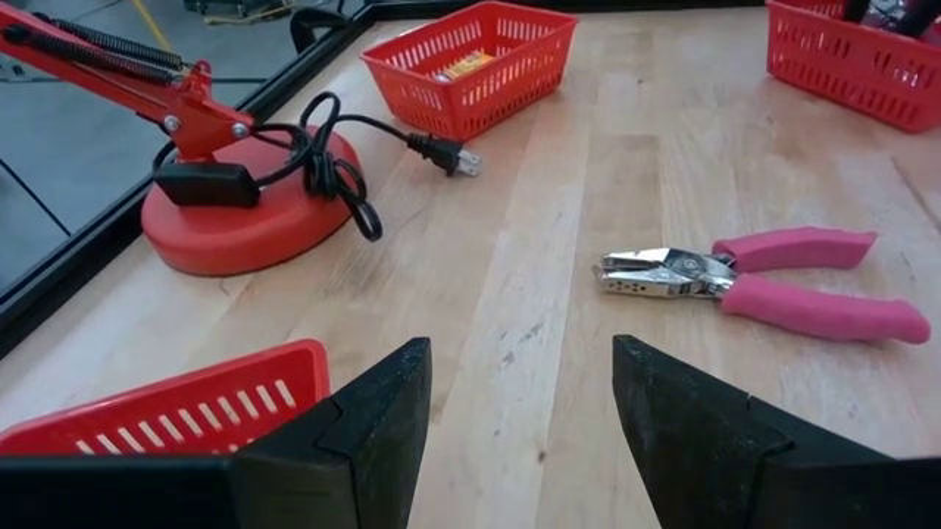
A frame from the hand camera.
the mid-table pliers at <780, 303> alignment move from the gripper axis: Right: 13 centimetres, down: 3 centimetres.
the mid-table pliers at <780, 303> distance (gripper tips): 17 centimetres.
